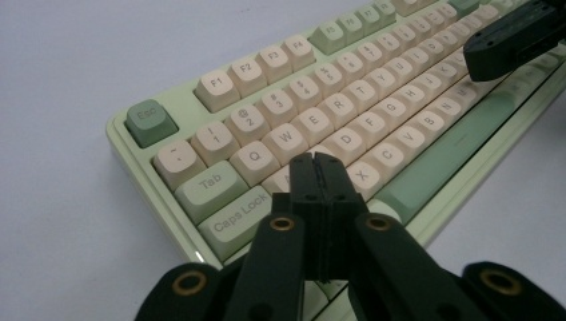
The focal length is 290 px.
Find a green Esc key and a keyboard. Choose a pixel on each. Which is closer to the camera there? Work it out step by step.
Green Esc key: pixel (150, 123), depth: about 13.2 cm
Keyboard: pixel (358, 91), depth: about 16.5 cm
Comparison: 13.2 < 16.5
Closer: green Esc key
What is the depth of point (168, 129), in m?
0.138
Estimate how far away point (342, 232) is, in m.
0.076
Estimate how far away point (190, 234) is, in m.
0.117
